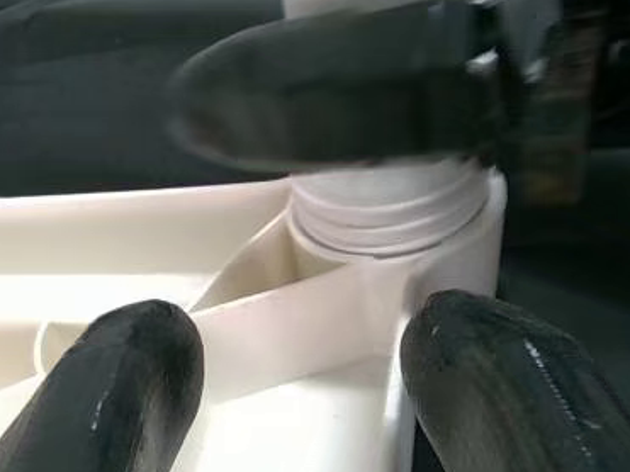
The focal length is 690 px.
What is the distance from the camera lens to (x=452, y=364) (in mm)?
84

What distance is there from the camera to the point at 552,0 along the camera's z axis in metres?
0.115

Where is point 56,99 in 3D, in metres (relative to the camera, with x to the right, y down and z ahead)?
(-0.110, -0.058, 0.290)

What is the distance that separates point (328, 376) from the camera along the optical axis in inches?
6.02

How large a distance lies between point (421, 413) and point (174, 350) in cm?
3.5

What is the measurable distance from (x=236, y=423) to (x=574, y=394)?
93 millimetres

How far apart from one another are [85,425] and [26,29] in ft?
1.050

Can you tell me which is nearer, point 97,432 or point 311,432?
point 97,432

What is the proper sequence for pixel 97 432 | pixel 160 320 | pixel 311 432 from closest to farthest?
pixel 97 432 → pixel 160 320 → pixel 311 432

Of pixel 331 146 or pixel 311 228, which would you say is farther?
pixel 311 228

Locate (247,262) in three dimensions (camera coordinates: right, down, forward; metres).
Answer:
(-0.016, 0.006, 0.163)

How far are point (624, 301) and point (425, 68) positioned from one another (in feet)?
0.317

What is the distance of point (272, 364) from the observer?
0.503 feet

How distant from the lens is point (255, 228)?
18.0 centimetres

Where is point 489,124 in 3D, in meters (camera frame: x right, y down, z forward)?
(0.027, -0.017, 0.114)

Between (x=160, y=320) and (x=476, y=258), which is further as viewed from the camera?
(x=476, y=258)

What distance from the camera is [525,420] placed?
67 mm

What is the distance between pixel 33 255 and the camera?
7.83 inches

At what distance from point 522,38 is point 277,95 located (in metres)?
0.039

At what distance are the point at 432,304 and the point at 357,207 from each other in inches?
2.09

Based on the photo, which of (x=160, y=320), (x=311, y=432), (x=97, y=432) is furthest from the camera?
(x=311, y=432)

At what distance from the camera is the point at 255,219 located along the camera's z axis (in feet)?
0.587

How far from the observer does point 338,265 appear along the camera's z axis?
6.05 inches
